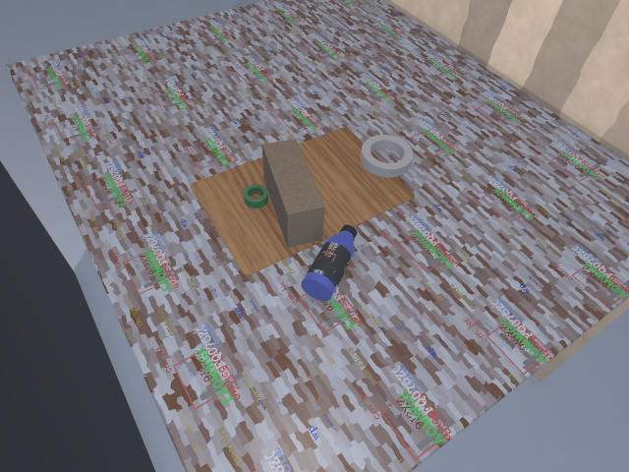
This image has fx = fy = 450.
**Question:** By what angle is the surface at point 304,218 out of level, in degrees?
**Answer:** 90

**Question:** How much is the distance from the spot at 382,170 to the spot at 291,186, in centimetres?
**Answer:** 24.5

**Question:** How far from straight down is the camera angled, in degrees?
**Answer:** 38

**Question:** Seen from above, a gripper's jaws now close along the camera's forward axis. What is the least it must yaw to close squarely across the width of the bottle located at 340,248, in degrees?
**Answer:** 64

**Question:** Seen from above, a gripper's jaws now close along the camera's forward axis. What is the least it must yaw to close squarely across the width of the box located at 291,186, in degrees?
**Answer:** 73

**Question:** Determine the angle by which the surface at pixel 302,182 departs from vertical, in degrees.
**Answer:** 90

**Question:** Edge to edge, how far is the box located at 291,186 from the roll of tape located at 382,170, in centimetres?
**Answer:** 15.1

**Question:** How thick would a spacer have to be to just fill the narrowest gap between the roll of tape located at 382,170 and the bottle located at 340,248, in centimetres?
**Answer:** 19.2

